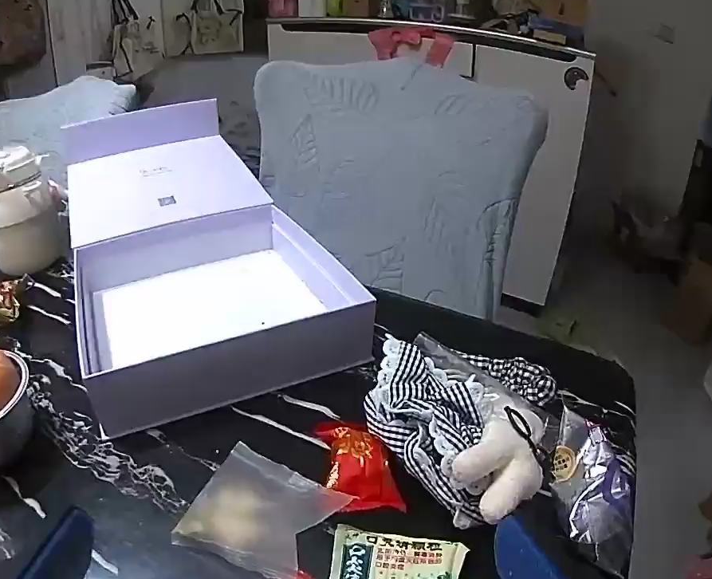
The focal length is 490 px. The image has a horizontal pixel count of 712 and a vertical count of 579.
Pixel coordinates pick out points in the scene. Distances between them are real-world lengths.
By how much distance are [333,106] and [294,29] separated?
1197 mm

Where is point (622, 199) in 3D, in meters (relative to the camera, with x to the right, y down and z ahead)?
(1.485, -0.543, 2.414)

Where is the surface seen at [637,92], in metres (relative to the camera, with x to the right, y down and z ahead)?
(1.504, -1.088, 2.137)

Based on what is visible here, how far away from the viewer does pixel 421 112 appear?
69.9cm

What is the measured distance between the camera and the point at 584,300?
6.408 ft

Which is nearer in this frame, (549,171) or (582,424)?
(582,424)

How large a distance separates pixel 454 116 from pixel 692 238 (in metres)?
2.175

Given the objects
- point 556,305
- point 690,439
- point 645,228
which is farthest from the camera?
point 645,228

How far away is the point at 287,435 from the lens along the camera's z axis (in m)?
0.325

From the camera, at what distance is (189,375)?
317 millimetres

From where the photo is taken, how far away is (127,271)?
475 millimetres

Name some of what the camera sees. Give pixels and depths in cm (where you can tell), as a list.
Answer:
- black marbled table (100, 545)
- open lilac box (211, 314): 43.8 cm

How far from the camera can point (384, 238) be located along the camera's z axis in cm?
71.9

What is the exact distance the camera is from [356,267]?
0.733m

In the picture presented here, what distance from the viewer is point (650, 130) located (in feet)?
7.215

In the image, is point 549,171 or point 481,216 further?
point 549,171

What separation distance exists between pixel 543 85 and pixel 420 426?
149.8cm

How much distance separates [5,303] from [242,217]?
272 mm
